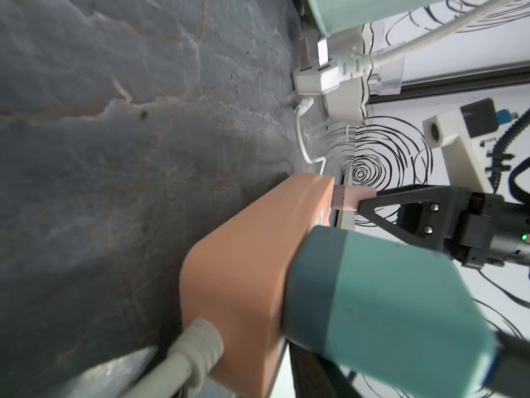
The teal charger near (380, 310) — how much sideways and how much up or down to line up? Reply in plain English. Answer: 3.7 cm to the right and 3.8 cm up in the gripper's frame.
